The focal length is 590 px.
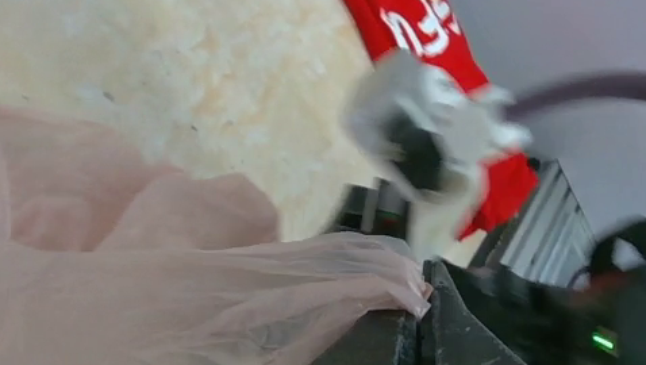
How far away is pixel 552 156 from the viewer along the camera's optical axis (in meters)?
0.738

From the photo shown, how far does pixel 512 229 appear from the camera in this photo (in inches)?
25.05

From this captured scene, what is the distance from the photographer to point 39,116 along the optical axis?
0.347m

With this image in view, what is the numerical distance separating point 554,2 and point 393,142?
20.92 inches

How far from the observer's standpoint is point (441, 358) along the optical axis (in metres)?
0.087

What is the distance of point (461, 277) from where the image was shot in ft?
0.764

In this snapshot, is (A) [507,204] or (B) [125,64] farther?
(A) [507,204]

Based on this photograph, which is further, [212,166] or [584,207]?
[584,207]

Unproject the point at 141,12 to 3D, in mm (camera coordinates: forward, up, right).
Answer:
(408, 110, -116)

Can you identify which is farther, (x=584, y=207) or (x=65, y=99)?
(x=584, y=207)

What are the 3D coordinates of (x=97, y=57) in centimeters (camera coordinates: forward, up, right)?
(38.3, 7.6, -13.4)

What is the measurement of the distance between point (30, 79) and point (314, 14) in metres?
0.234

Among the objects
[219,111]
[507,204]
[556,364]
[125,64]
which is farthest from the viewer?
[507,204]

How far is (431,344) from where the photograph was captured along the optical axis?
0.095 metres

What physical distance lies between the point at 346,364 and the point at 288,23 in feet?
1.421

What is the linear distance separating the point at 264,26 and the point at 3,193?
23.2cm

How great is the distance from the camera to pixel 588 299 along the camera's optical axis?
17.4cm

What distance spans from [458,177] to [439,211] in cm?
1.5

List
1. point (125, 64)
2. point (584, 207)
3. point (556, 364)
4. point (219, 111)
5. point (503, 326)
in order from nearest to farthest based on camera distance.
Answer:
point (556, 364) → point (503, 326) → point (125, 64) → point (219, 111) → point (584, 207)

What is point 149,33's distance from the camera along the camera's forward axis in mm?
409

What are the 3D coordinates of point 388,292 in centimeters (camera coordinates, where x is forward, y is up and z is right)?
(12.3, -2.3, 1.4)

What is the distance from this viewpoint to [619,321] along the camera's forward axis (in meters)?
0.153

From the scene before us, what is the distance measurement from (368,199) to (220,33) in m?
0.254
